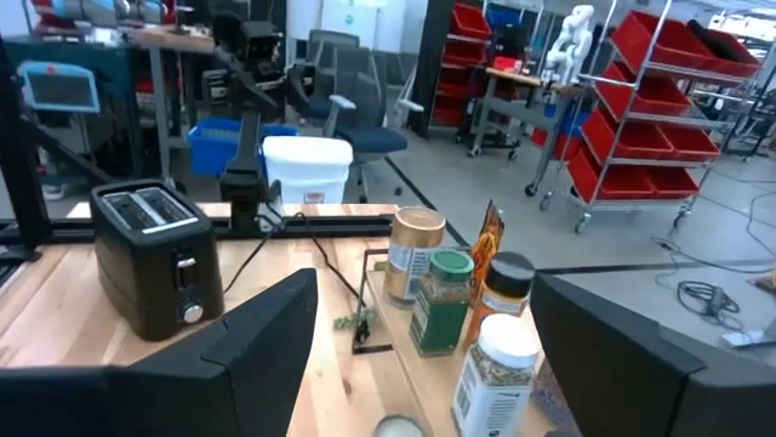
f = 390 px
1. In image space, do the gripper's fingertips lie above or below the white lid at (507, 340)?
above
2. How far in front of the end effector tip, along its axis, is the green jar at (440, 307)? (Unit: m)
0.228m
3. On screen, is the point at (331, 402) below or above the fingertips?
below
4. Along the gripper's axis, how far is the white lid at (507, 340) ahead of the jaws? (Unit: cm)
14.3cm
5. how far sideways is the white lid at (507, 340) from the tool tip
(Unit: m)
0.075m right
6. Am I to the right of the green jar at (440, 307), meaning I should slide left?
no
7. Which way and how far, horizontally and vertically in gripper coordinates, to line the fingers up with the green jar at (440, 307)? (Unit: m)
0.038m right, 0.155m down
